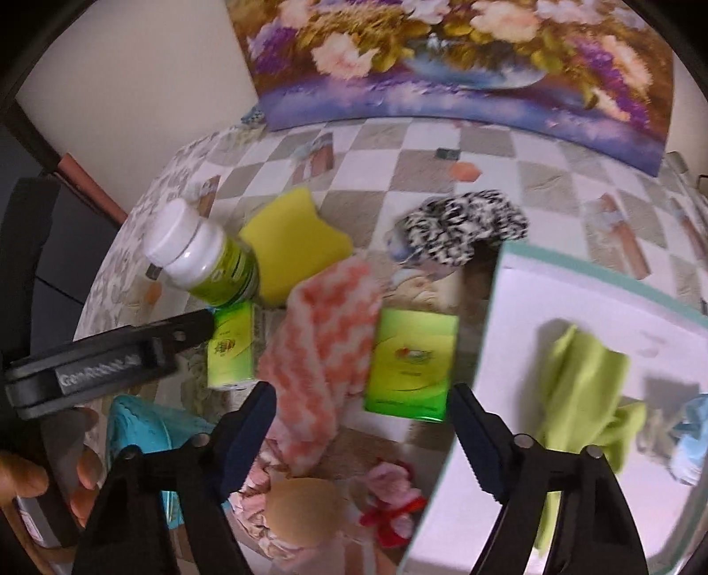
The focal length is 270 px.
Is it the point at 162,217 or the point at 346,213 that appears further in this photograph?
the point at 346,213

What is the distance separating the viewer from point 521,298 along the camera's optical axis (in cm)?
16.2

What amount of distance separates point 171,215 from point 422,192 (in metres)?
0.204

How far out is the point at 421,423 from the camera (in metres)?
0.156

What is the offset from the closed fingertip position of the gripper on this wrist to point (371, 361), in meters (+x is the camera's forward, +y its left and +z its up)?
(0.029, -0.006, 0.007)

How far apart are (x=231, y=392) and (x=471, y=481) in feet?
0.621

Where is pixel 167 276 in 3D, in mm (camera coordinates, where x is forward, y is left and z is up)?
(276, 240, 44)

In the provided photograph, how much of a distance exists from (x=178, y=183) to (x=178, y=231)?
0.387 meters

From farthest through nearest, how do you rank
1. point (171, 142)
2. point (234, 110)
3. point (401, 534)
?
1. point (171, 142)
2. point (234, 110)
3. point (401, 534)

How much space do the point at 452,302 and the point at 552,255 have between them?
7.9 cm

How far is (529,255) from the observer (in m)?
0.152

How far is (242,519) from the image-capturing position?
13.6 centimetres

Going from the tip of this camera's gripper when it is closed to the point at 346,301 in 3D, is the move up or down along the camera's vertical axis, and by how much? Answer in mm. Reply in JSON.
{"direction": "up", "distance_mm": 42}

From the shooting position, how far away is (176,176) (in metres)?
0.412

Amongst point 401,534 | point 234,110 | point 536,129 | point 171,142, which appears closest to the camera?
point 401,534

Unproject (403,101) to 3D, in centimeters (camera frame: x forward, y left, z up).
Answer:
(26.0, -5.6, 26.2)

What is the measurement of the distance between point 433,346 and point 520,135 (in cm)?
27.5

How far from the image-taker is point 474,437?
3.15 inches

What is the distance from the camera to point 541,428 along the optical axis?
11.8cm

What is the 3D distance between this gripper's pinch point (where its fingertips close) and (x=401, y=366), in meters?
0.031

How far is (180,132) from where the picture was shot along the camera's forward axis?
463mm

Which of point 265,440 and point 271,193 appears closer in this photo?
point 265,440

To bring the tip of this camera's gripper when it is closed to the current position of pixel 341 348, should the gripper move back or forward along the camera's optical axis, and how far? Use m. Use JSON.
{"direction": "forward", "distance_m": 0.024}

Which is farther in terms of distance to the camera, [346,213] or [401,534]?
[346,213]

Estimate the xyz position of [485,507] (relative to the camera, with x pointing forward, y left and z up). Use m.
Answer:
(0.121, -0.077, -0.120)

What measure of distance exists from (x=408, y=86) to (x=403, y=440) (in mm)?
364

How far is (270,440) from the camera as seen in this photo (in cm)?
16.3
